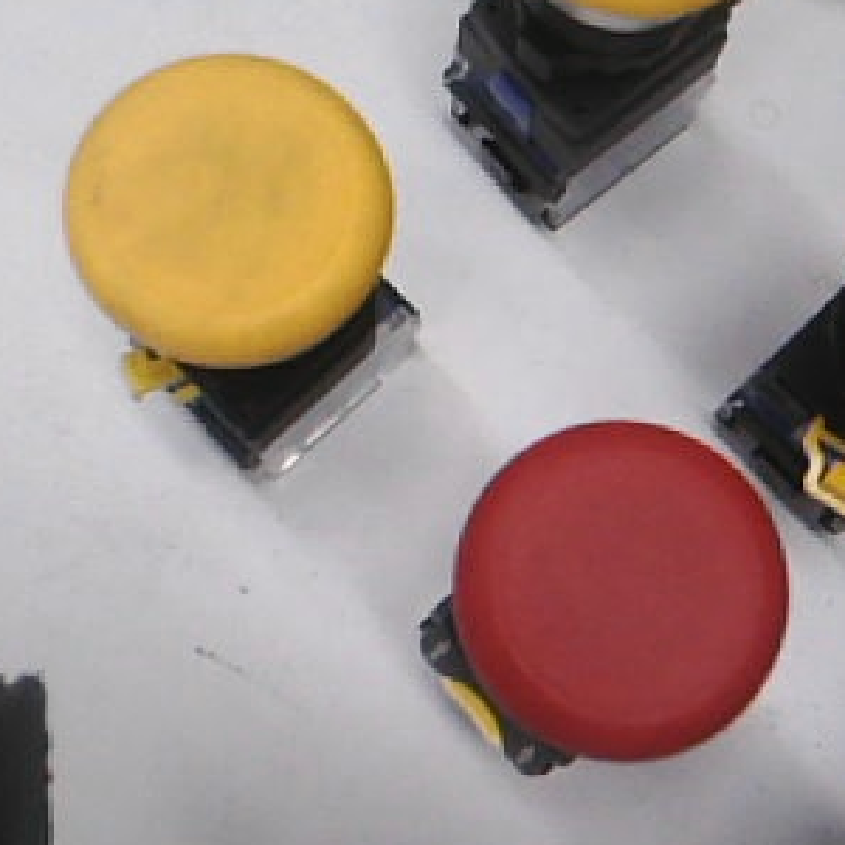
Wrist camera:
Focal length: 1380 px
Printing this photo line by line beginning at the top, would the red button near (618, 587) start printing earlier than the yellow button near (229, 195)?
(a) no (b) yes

a

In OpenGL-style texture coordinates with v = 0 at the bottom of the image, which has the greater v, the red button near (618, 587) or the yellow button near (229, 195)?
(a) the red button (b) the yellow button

b

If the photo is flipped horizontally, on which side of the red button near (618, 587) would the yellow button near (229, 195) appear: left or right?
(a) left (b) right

b

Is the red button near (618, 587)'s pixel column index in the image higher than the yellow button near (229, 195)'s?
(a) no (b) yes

b

